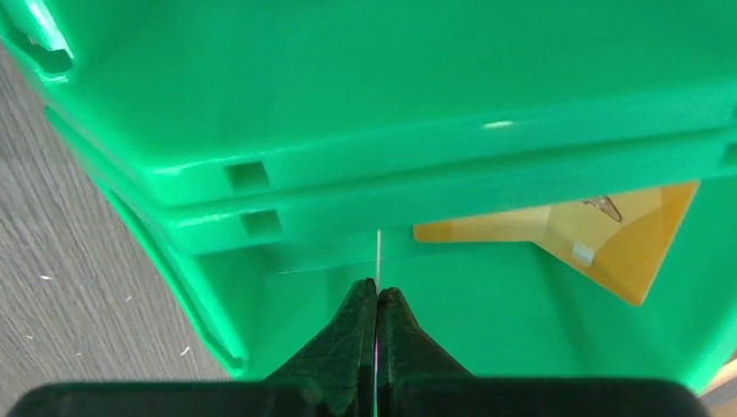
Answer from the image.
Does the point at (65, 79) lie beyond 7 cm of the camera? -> yep
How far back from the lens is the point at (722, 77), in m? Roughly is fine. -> 0.08 m
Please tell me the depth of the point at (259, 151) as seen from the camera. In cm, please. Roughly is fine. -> 8 cm
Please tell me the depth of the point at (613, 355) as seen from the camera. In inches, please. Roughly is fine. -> 7 in
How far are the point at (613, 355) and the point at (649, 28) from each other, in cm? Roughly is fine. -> 12 cm
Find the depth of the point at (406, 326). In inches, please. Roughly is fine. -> 4 in
